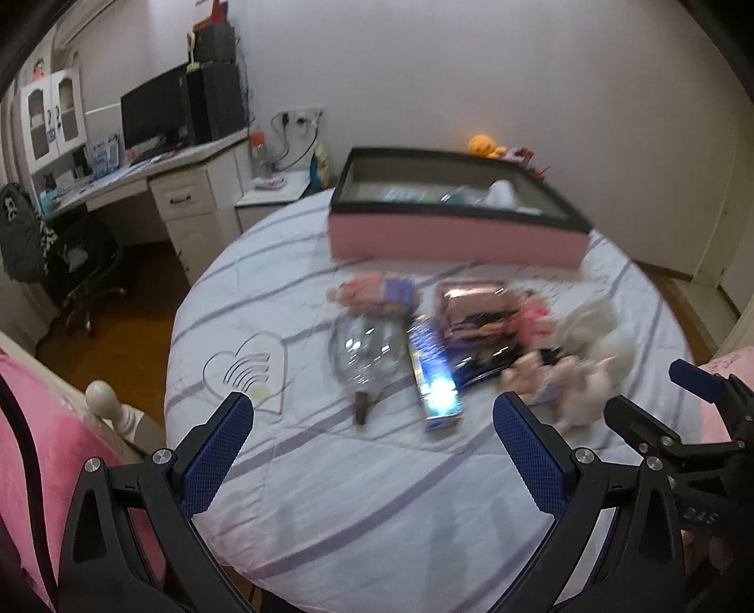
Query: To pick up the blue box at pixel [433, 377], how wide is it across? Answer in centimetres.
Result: Around 2.2 centimetres, I'd say.
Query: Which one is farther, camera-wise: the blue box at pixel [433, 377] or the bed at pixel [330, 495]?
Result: Probably the blue box.
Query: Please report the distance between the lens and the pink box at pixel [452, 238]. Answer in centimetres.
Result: Somewhere near 25.4 centimetres.
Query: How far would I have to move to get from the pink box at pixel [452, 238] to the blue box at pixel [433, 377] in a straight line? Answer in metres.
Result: The distance is about 0.146 metres.
